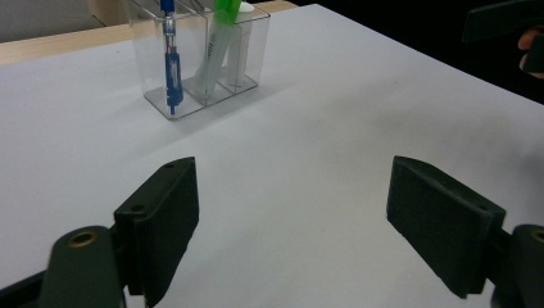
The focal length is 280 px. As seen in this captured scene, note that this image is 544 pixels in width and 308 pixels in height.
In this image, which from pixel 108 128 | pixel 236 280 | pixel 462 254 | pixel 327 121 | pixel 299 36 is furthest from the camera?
pixel 299 36

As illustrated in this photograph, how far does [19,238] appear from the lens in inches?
7.05

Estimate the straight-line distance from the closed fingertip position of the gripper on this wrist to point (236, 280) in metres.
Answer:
0.109

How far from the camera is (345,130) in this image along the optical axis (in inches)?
12.53

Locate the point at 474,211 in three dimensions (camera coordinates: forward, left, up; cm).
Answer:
(6.7, -4.9, -1.4)

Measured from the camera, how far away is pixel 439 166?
0.301 meters

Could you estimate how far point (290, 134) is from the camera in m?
0.298

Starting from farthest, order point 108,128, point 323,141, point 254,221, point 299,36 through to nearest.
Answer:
1. point 299,36
2. point 323,141
3. point 108,128
4. point 254,221

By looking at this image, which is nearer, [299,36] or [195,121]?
[195,121]

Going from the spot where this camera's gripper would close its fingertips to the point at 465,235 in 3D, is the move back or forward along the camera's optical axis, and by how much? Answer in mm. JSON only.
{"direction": "back", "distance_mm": 44}

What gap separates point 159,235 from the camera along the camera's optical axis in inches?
2.66

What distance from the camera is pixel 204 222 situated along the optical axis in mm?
210

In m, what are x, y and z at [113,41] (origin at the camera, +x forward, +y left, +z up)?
(0.412, 0.236, 0.168)

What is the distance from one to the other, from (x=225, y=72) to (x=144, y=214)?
0.249 meters

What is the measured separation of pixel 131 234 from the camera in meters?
0.064

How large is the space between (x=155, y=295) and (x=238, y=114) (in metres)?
0.250

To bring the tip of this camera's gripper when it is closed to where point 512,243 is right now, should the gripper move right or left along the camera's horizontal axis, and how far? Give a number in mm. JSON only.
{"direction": "right", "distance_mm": 46}

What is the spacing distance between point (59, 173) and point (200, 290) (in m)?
0.147

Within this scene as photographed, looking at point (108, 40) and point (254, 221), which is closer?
point (254, 221)

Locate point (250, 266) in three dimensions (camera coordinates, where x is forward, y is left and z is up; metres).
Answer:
(0.192, 0.015, -0.077)

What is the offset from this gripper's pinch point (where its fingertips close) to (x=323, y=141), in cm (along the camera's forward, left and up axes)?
(18.4, -4.6, 2.1)

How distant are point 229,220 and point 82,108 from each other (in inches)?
7.49

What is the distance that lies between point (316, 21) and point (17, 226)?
0.550m

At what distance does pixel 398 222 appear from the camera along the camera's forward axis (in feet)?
0.306

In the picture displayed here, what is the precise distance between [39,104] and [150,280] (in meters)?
0.290

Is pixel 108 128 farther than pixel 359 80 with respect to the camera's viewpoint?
No

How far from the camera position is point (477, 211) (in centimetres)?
6.6
